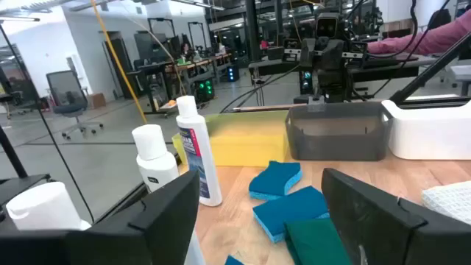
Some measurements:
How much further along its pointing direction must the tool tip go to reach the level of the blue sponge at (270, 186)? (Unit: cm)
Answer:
24.7
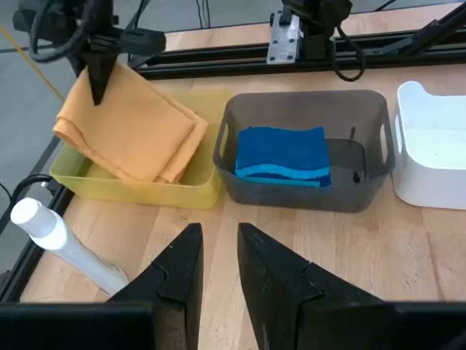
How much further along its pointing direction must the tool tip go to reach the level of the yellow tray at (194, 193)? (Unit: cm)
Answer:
27.7
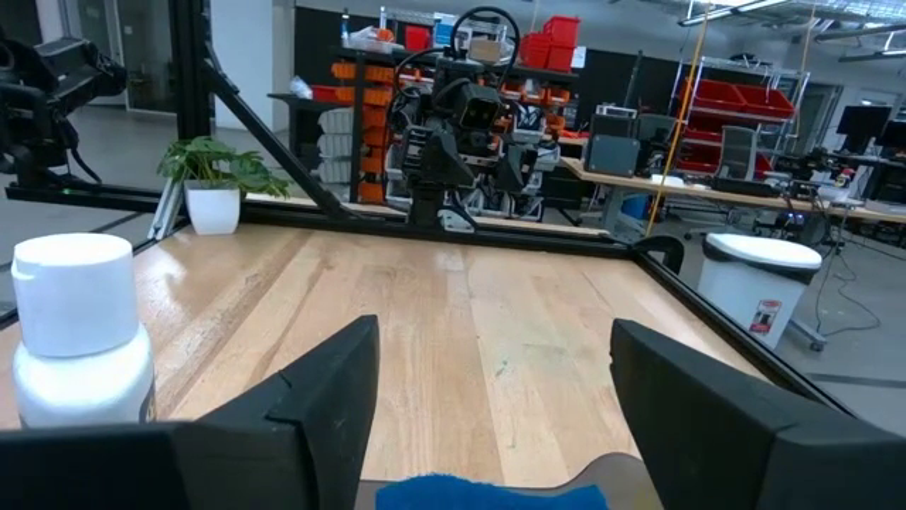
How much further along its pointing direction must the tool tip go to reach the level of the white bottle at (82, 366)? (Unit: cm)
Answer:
1.3
